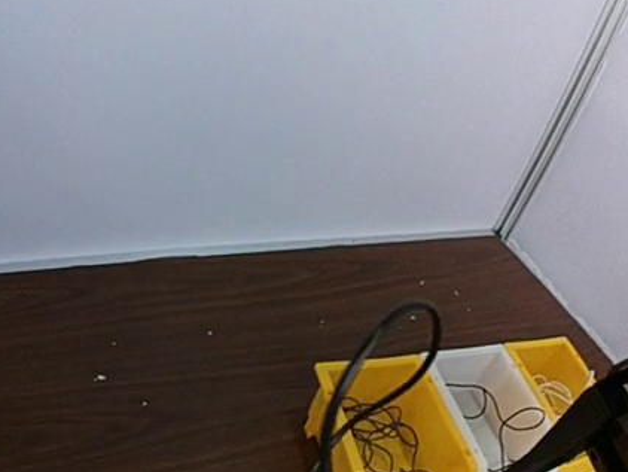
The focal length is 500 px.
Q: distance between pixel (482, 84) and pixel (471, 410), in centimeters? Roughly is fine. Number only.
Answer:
48
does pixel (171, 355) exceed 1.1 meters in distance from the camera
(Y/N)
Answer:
N
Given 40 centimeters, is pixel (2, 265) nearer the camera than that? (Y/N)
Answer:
N
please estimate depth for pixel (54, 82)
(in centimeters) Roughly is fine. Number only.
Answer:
47
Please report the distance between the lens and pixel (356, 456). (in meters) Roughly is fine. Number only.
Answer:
0.39
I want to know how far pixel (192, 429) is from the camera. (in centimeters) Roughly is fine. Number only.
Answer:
45
